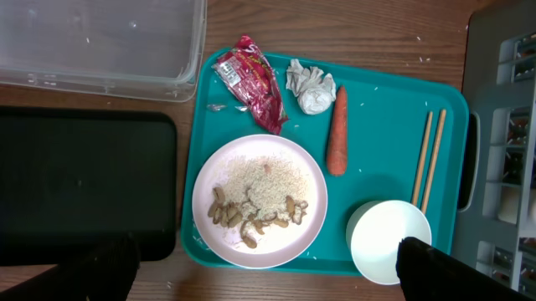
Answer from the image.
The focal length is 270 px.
Query: In screen terms, is the white bowl @ [388, 221] up or down from the teal tray @ [388, 109]?
Result: down
Query: Gripper fixed: must the carrot @ [337, 145] move left to align with it? Yes or no?
Result: yes
Query: Compared to the carrot @ [337, 145], does the red wrapper @ [243, 68] lie to the left or the right in this wrist-camera image?
Result: left
Query: What horizontal direction in the frame should the white bowl @ [388, 221] be shifted so that it lines up with the gripper?
Result: left
Query: To get to the red wrapper @ [243, 68], does the white bowl @ [388, 221] need to travel up or down in the frame?
Result: up
Query: Tell me whether the red wrapper @ [243, 68] is left or right of the teal tray @ [388, 109] in the image.
Result: left
Query: Take the red wrapper @ [243, 68] as the reference point: in the frame, is the carrot @ [337, 145] up or down from it?
Result: down
Query: Is it true that advancing the gripper 50 cm would make its fingertips undershoot the carrot @ [337, 145]? Yes or no?
Result: no
